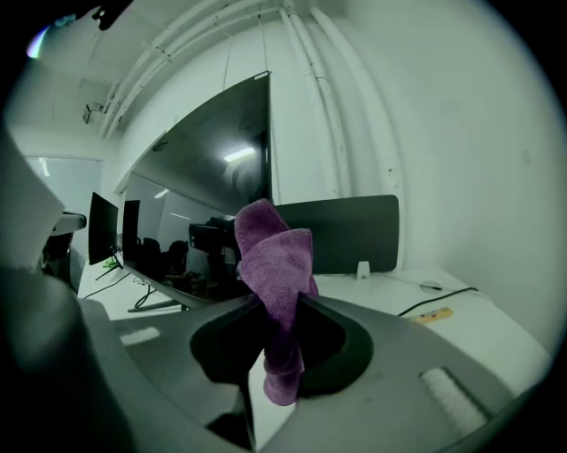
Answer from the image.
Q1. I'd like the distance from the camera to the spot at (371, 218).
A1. 356 mm

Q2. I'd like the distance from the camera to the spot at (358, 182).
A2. 480 mm

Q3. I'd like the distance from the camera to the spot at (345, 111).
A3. 450 mm

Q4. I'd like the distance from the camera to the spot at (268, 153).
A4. 133 mm

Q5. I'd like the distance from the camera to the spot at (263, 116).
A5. 136 mm

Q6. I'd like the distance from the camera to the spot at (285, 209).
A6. 436 mm

